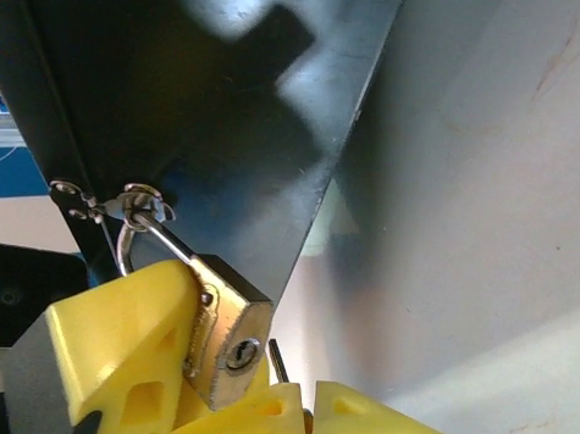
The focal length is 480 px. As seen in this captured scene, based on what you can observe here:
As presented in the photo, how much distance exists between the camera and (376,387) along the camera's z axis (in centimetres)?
21.9

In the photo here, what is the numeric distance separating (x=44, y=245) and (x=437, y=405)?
0.762 meters

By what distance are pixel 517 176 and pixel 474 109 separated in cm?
2.6

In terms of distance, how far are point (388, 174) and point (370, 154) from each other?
21 mm

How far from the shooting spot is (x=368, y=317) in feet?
0.743

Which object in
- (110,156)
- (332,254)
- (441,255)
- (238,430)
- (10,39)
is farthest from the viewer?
(332,254)

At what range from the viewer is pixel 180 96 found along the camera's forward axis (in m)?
0.112

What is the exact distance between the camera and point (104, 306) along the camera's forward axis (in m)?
0.113

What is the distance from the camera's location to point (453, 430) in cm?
15.3

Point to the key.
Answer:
[277, 359]

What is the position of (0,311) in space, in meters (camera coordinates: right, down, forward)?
(-0.107, 0.035, 0.177)

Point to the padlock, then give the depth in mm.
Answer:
[226, 329], 111 mm

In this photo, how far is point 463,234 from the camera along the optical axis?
143 mm

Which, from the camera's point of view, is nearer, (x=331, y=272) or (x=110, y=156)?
(x=110, y=156)

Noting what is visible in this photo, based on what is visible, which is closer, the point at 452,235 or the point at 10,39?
the point at 10,39

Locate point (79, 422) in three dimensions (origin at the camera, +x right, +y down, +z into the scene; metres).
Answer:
(-0.043, 0.043, 0.098)

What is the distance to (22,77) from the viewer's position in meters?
0.110

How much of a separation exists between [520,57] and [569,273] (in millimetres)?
53

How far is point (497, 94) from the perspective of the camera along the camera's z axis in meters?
0.125
